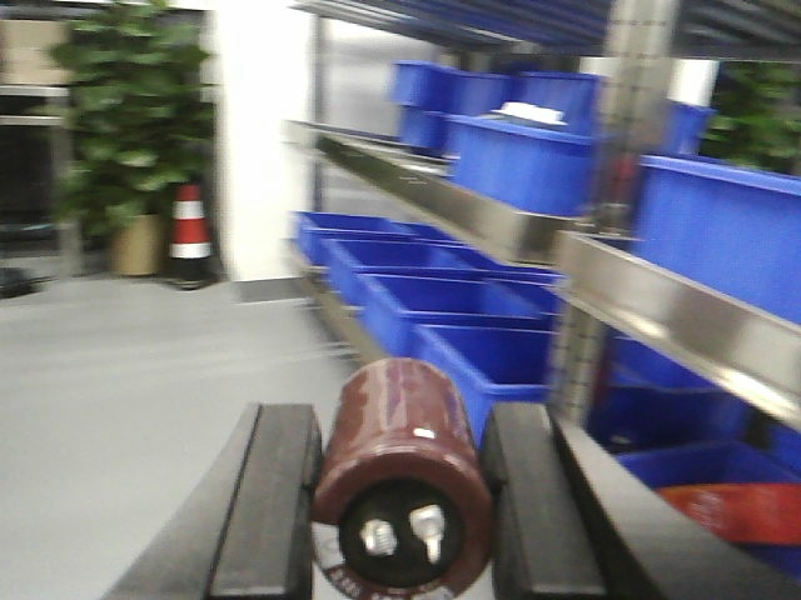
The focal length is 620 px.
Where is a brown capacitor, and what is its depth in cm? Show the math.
Pixel: (403, 480)
Edges: (319, 478), (483, 478)
Size in the image = 483 - 319 = 164 px
True size ~ 2.6 cm
Distance = focal length * true size / size in the image = 620 * 2.6 / 164 = 9.8 cm
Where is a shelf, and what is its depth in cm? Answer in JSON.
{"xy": [501, 225], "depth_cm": 113.7}
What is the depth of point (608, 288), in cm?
90.4
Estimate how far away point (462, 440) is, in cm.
10.5
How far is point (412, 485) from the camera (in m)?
0.10
